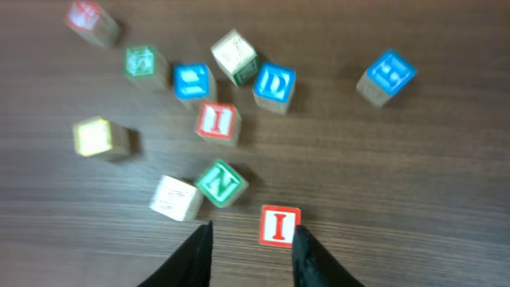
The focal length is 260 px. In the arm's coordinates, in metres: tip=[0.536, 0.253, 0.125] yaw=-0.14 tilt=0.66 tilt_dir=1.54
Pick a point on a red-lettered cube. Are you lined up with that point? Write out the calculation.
Red-lettered cube: pixel (280, 220)
Where the gripper would land if lowered straight down: (264, 219)
Offset right in the picture: about 0.013 m
Offset up in the picture: about 0.000 m
Picture right, in the arm's axes = (cos(yaw), sin(yaw)) = (cos(-0.14), sin(-0.14)) = (0.990, -0.140)
Picture up, in the arm's axes = (-sin(yaw), cos(yaw)) = (0.140, 0.990)
Move = offset right * picture right + offset up * picture up = 0.013 * (0.990, -0.140) + 0.000 * (0.140, 0.990) = (0.013, -0.002) m
New position = tip + move = (0.536, 0.253) + (0.013, -0.002) = (0.549, 0.251) m
Length of the move = sqrt(0.013^2 + (-0.002)^2) = 0.013 m
Lined up (within 0.02 m)? 0.013 < 0.02, so yes
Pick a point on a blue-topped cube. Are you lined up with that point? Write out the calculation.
Blue-topped cube: pixel (275, 83)
Where the gripper would land if lowered straight down: (264, 219)
Offset right in the picture: about 0.009 m
Offset up in the picture: about 0.113 m
Picture right, in the arm's axes = (cos(yaw), sin(yaw)) = (cos(-0.14), sin(-0.14)) = (0.990, -0.140)
Picture up, in the arm's axes = (-sin(yaw), cos(yaw)) = (0.140, 0.990)
Move = offset right * picture right + offset up * picture up = 0.009 * (0.990, -0.140) + 0.113 * (0.140, 0.990) = (0.025, 0.111) m
New position = tip + move = (0.536, 0.253) + (0.025, 0.111) = (0.561, 0.364) m
Length of the move = sqrt(0.025^2 + 0.111^2) = 0.114 m
Lined up (within 0.02 m)? 0.114 >= 0.02, so no
